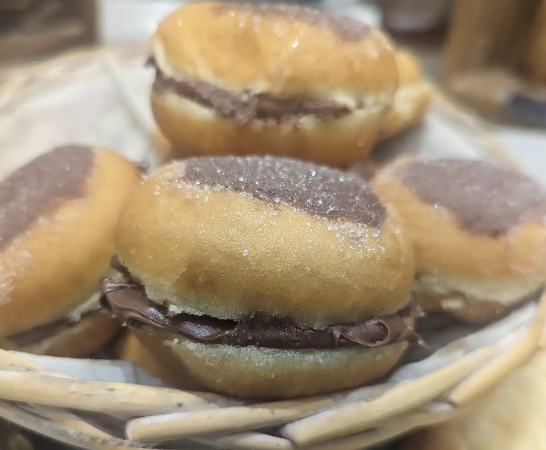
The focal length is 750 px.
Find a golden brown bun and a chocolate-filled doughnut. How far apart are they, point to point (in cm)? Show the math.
Golden brown bun: at (260, 249), depth ≈ 20.5 cm
Chocolate-filled doughnut: at (264, 275), depth ≈ 20.3 cm
Difference across the image ≈ 0.7 cm
Depth difference = 20.5 - 20.3 = 0.2 cm
Distance = √(difference across the image² + depth difference²) = √(0.7² + 0.2²) = 0.7 cm
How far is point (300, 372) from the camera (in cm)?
20.7
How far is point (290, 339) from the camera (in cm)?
20.6
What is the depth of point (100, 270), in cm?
23.4
